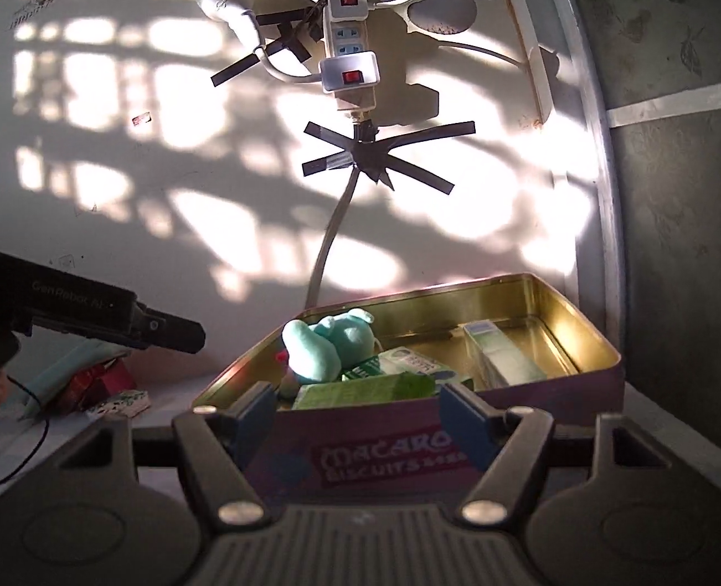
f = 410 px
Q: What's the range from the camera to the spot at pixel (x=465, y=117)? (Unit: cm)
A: approx. 50.2cm
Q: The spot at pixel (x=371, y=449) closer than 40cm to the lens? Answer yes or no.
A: yes
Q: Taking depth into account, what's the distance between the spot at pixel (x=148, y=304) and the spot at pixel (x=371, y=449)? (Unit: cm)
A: approx. 45.9cm
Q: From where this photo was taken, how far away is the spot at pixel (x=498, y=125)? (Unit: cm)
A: approx. 50.3cm
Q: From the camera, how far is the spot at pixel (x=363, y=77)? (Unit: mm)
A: approx. 432mm
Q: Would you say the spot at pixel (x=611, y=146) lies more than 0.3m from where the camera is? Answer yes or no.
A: yes
